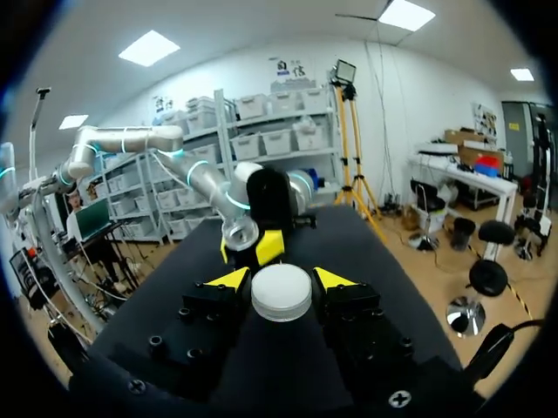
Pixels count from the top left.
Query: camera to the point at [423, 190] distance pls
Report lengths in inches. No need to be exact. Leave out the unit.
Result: 47
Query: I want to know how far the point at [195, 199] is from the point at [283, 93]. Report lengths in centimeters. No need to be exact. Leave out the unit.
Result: 145
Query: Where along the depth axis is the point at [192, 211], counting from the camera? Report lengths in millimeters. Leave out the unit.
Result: 2140
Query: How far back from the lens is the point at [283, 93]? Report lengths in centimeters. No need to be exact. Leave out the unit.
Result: 160
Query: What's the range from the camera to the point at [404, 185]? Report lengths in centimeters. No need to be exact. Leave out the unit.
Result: 227
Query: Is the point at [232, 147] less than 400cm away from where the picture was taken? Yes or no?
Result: Yes
